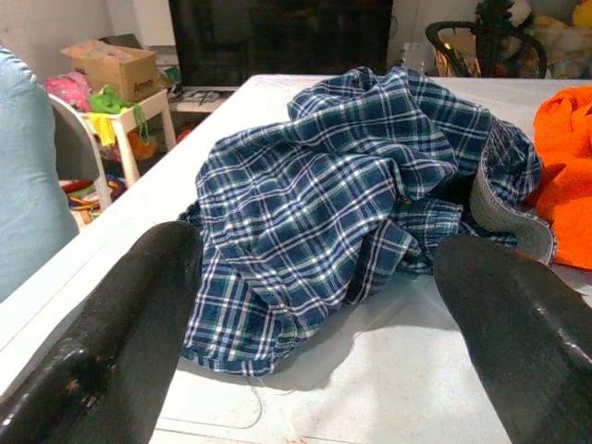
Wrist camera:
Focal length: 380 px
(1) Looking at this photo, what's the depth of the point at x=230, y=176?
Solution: 267 mm
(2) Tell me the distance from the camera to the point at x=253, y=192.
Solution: 251 mm
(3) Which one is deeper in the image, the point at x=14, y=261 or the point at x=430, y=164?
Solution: the point at x=14, y=261
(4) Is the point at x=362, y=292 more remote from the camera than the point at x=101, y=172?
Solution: no
